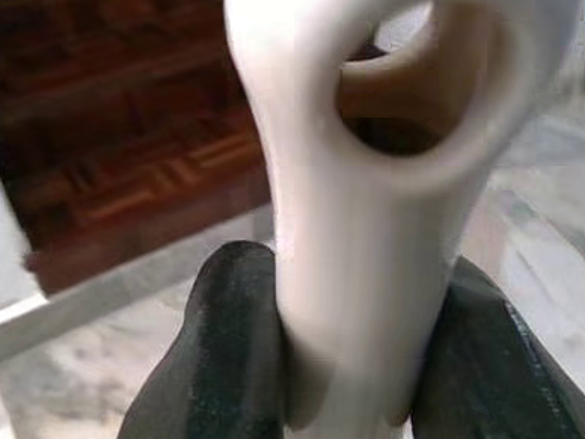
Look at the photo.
How far back from the lens is the spot at pixel (333, 234)? (in millimetres) Number only.
=> 63
How far back from the lens is the spot at pixel (15, 225)? (in millimetres) Number only.
=> 982
How far back from the lens is the spot at pixel (11, 320)? (in millimetres) Number only.
=> 1041
How far back from the lens is the spot at pixel (285, 160)? (in millimetres) Number only.
=> 61
How far back from the lens is the spot at pixel (341, 316)? (in millimetres) Number only.
=> 69
How far back from the lens is the spot at pixel (329, 278)? (in millimetres) Number only.
=> 67
How far is the spot at pixel (329, 278) to the spot at pixel (11, 320)? (in millimetres) Number only.
=> 1098
Range to the spot at pixel (454, 222)? (in millimetres) Number only.
=> 65
